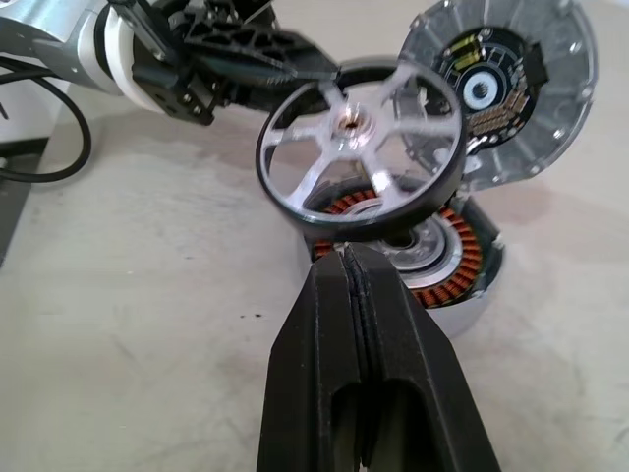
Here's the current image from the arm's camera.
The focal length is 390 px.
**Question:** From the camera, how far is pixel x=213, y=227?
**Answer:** 21.7 centimeters

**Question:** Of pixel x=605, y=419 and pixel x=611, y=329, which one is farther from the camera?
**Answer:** pixel x=611, y=329

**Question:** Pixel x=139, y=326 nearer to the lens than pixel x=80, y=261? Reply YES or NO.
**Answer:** YES

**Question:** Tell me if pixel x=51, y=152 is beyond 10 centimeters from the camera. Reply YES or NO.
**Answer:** YES

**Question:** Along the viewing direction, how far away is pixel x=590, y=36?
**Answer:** 14.0 centimeters

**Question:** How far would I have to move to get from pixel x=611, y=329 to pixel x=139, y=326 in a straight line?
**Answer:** 21.4 centimeters

